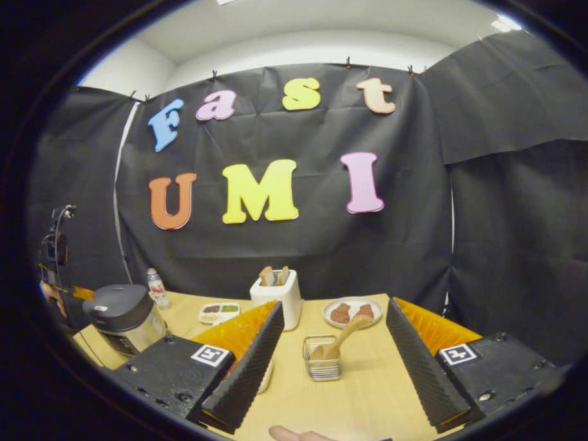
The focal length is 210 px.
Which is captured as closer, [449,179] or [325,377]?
[325,377]

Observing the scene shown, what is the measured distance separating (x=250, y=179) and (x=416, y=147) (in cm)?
82.6

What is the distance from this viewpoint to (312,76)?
93.0 centimetres

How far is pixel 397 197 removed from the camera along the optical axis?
2.790ft

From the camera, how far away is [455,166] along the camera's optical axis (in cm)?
73.0

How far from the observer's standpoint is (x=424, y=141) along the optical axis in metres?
0.821

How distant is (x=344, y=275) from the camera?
870 millimetres

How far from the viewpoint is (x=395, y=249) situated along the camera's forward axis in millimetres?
841

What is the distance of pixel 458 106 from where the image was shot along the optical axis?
61.6 cm

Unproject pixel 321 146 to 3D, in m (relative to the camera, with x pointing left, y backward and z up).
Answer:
(-0.119, -0.913, 0.396)

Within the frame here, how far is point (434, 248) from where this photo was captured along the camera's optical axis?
0.806m

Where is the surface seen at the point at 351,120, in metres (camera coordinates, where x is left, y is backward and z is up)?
(-0.263, -0.893, 0.572)

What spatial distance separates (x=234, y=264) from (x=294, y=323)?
466 millimetres

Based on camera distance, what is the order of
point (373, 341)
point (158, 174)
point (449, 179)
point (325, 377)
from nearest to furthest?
point (325, 377), point (373, 341), point (449, 179), point (158, 174)

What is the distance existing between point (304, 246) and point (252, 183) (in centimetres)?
40.8

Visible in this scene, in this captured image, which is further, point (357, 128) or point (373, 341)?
point (357, 128)

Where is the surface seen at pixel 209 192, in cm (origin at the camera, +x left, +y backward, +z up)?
(41.7, -94.8, 15.1)

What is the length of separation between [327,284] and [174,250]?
784 mm

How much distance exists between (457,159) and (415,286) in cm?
73.2

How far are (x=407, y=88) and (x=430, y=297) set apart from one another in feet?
4.460

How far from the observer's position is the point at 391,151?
84.2cm

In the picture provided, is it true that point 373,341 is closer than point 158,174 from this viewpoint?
Yes

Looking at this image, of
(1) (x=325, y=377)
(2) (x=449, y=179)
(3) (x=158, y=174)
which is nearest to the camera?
(1) (x=325, y=377)
